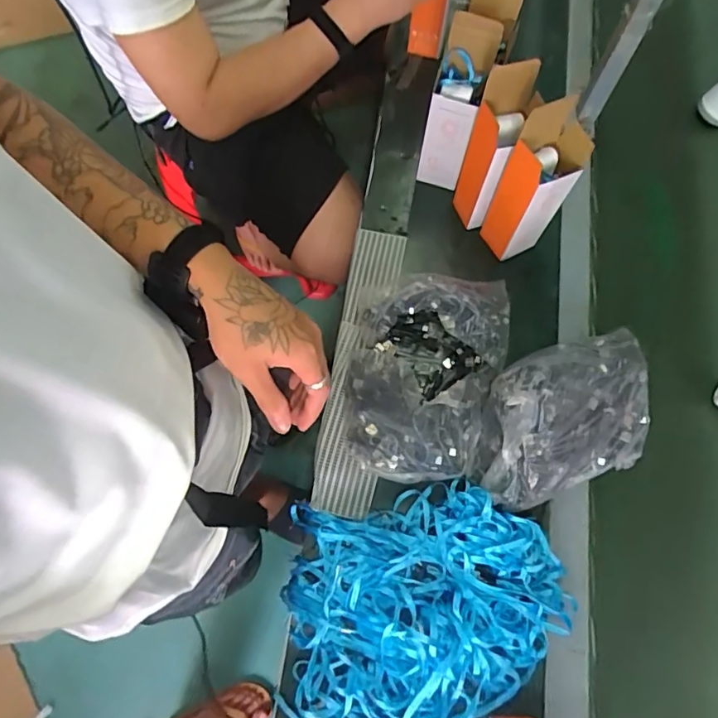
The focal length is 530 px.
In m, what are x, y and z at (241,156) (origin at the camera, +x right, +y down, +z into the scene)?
(-0.225, -0.388, 1.001)

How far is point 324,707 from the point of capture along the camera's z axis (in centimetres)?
62.4

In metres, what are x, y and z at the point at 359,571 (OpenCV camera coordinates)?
(0.000, 0.251, 0.644)

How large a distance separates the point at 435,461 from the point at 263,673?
1.021m

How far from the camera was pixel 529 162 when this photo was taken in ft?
2.048

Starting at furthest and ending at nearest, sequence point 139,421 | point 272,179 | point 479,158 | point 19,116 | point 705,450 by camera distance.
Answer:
point 705,450
point 272,179
point 479,158
point 19,116
point 139,421

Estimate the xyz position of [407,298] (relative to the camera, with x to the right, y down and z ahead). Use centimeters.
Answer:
(6.7, -8.4, 73.7)

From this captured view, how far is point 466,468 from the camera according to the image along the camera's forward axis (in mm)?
671

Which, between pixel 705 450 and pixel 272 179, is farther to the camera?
pixel 705 450

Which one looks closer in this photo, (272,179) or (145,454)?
(145,454)

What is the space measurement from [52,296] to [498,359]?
0.572 meters

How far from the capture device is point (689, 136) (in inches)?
39.11

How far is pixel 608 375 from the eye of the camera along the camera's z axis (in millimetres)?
666

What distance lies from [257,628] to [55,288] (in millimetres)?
1333

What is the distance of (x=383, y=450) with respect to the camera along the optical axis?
66.0 centimetres

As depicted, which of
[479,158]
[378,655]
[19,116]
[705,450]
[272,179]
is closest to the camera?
[19,116]

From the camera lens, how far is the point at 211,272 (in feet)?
1.359

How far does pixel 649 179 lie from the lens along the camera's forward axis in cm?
101.8

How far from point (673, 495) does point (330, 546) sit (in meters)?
0.852

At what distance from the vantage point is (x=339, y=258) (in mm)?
1001

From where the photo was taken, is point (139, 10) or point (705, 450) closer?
point (139, 10)

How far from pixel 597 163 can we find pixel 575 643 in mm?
815

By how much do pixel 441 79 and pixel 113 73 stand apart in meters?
0.653
